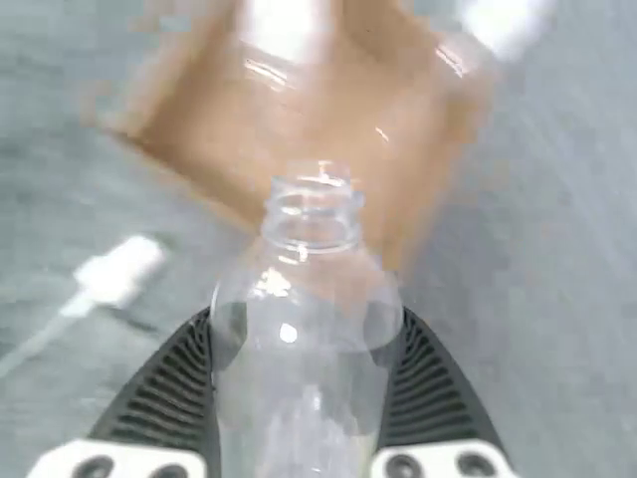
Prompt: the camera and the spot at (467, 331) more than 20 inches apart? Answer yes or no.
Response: No

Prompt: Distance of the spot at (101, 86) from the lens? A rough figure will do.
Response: I'd say 27 centimeters.

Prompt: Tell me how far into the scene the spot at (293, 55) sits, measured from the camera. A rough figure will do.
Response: I'd say 30 centimeters.

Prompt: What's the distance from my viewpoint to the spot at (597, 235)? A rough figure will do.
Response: 32 centimeters from the camera.

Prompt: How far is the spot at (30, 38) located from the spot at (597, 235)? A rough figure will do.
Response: My estimate is 39 centimeters.

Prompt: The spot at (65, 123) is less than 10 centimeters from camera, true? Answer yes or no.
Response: No

